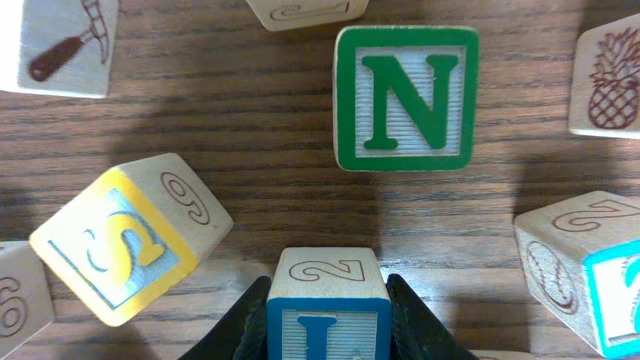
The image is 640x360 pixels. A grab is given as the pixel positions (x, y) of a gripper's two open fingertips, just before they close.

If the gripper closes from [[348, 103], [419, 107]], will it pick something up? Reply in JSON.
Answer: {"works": false, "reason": "too_narrow"}

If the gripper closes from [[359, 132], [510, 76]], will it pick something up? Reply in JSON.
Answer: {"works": false, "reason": "finger_hits_object"}

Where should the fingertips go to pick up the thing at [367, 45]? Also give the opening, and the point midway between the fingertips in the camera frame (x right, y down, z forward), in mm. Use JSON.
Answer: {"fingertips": [[290, 105], [477, 106]], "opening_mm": 52, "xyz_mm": [17, -21, 90]}

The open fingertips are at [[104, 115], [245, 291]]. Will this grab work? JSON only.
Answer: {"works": true}

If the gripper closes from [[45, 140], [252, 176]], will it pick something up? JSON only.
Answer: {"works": false, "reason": "slips"}

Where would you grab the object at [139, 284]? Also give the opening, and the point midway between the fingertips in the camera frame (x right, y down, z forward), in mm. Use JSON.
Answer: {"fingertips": [[119, 147], [229, 268]], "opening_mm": 47, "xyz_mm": [-44, 9, 96]}

